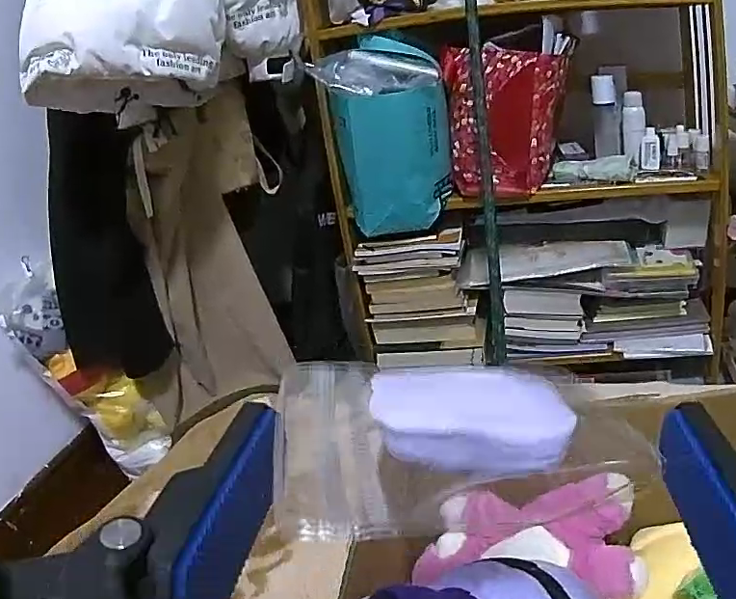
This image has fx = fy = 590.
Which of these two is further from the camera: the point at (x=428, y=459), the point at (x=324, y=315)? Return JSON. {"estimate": "point at (x=324, y=315)"}
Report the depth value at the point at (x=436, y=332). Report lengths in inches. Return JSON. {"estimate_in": 43.3}
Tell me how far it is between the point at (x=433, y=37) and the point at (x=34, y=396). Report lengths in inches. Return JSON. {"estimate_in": 39.8}
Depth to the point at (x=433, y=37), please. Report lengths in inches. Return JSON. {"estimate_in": 36.4}
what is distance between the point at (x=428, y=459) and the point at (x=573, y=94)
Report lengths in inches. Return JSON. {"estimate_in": 41.4}
